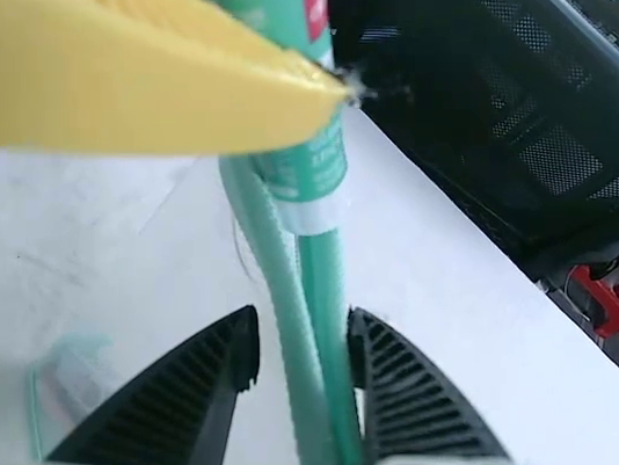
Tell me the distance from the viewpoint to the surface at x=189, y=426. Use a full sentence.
The surface at x=189, y=426 is at a depth of 0.09 m.
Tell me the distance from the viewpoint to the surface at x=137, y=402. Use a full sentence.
The surface at x=137, y=402 is at a depth of 0.10 m.
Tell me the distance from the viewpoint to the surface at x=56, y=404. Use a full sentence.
The surface at x=56, y=404 is at a depth of 0.25 m.
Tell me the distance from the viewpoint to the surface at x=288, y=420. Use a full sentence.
The surface at x=288, y=420 is at a depth of 0.30 m.
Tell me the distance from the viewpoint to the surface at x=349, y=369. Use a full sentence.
The surface at x=349, y=369 is at a depth of 0.12 m.
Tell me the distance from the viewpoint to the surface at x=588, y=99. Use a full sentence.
The surface at x=588, y=99 is at a depth of 0.56 m.
